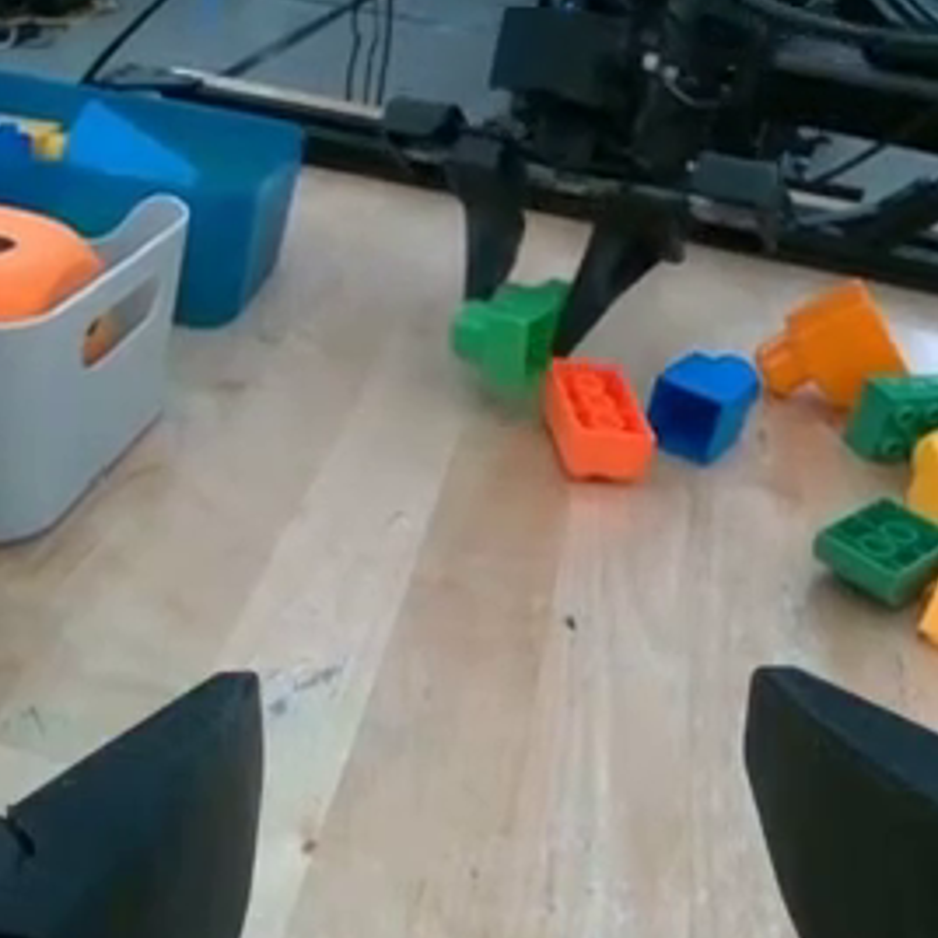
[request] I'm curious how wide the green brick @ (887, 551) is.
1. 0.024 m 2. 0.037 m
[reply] 2
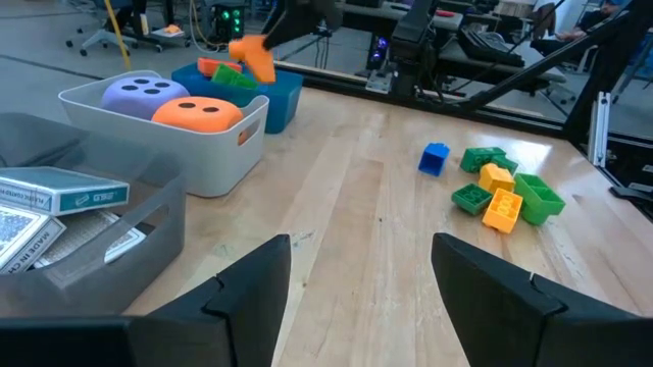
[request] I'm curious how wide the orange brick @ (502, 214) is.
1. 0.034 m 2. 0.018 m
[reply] 1
